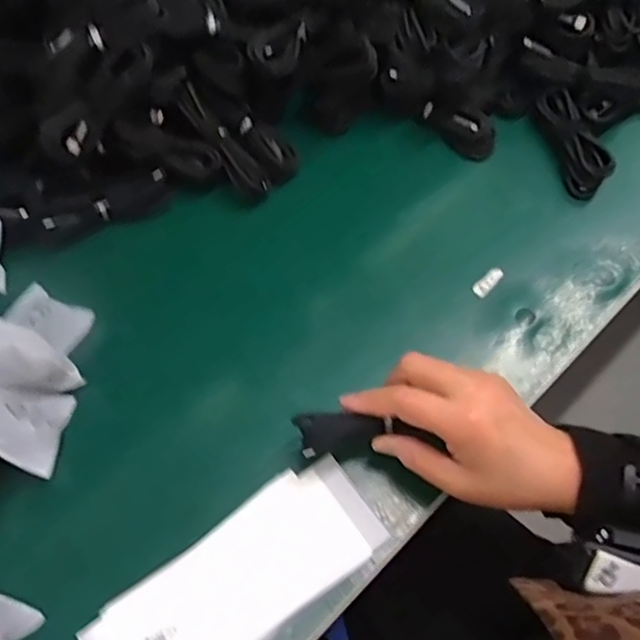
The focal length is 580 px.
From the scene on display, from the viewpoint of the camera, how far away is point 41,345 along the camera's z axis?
402 mm

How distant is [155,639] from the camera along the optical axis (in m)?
0.352

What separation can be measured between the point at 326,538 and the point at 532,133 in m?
0.395

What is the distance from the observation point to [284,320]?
0.540 metres

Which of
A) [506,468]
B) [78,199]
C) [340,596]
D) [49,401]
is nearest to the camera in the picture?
[506,468]

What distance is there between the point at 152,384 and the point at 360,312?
0.644 feet

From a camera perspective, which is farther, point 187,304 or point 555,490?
point 187,304

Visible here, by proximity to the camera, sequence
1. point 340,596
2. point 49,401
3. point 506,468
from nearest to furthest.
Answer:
1. point 506,468
2. point 340,596
3. point 49,401

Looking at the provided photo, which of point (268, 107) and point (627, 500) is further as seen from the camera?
point (268, 107)

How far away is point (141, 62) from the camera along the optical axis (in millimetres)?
464

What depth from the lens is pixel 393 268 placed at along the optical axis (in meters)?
0.504

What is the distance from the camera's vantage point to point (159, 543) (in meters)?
0.469

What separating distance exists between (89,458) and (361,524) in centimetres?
23.5

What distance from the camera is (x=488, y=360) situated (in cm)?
45.0

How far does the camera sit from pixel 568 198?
51.2 cm

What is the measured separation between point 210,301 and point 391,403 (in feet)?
0.786

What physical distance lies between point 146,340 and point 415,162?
286mm

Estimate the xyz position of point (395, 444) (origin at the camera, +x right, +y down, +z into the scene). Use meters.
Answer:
(0.047, 0.079, 0.365)

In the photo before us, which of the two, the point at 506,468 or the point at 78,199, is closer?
the point at 506,468

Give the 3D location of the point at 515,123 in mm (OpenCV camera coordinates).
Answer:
(175, -175, 545)

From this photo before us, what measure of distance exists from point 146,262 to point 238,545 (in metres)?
0.259

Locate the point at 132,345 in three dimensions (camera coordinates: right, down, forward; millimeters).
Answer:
(-166, 24, 514)

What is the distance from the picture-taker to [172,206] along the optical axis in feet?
1.672
